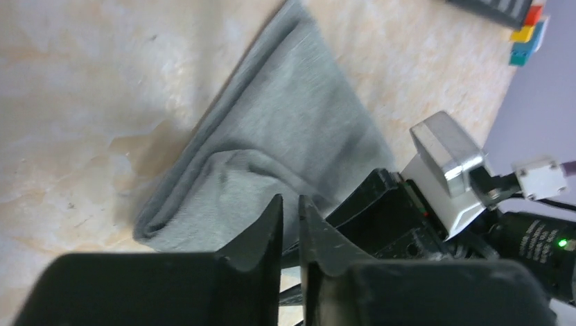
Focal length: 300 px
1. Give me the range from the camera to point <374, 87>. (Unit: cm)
About 28.9 cm.
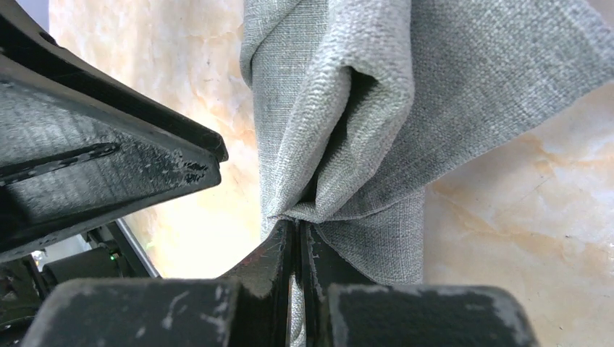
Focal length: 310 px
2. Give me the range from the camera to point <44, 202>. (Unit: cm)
About 10.4 cm.
